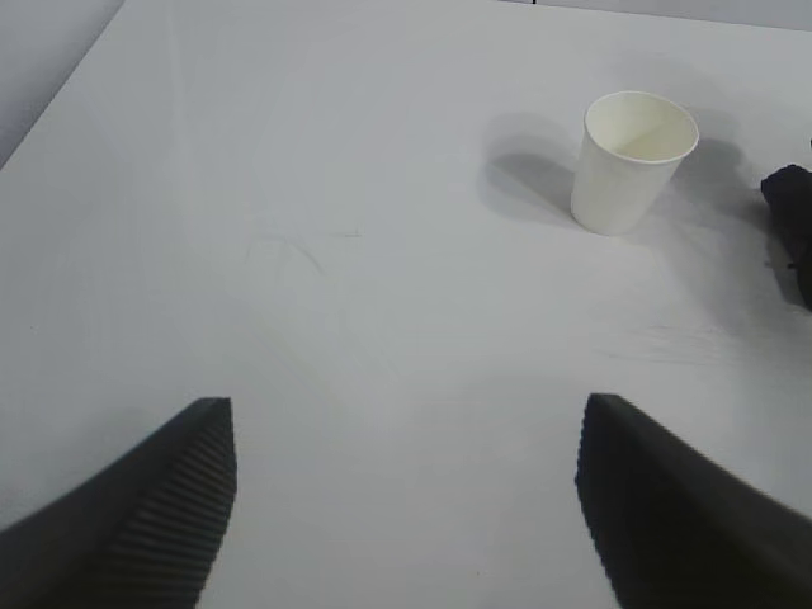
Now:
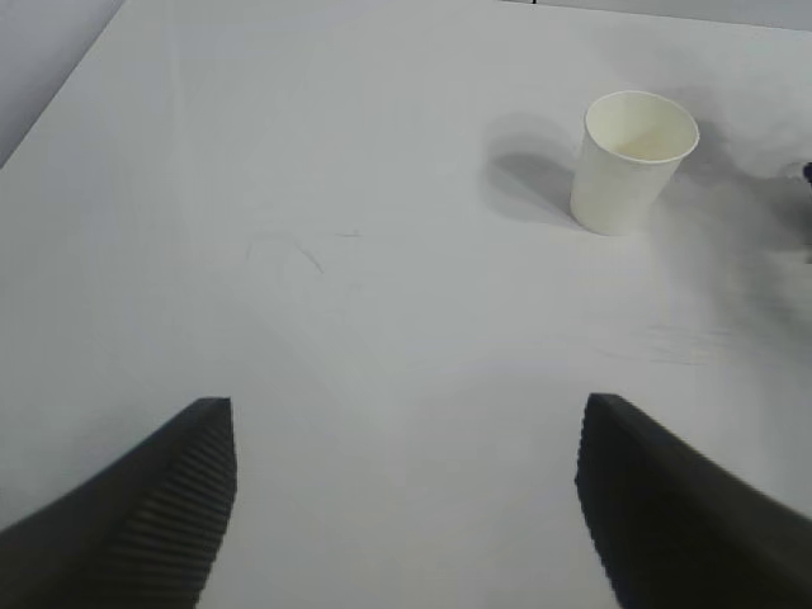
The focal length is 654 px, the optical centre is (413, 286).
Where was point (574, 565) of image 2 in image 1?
[573, 566]
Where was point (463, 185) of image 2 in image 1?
[463, 186]
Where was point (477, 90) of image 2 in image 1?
[477, 91]
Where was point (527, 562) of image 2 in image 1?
[526, 563]
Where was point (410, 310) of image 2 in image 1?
[409, 310]
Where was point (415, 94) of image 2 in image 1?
[415, 94]
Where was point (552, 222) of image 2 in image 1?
[552, 223]
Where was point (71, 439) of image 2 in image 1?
[70, 439]
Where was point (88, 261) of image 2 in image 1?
[87, 262]
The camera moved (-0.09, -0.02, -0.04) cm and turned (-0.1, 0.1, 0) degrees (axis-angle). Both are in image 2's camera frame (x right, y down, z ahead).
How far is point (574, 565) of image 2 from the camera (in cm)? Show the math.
Same point in image 1: (573, 566)
Lens distortion: small
Corrected for the turn = (573, 566) rotated by (0.1, -0.1, 0) degrees = (572, 565)
Shift in x = 572 - 574 = -2 px, too small to triangulate
Depth by eye: about 34.2 cm
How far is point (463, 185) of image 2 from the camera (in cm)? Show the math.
Same point in image 1: (463, 186)
Lens distortion: small
Corrected for the turn = (463, 186) rotated by (0.1, -0.1, 0) degrees = (462, 185)
Shift in x = 462 - 463 = -1 px, too small to triangulate
Depth by eye: about 50.3 cm
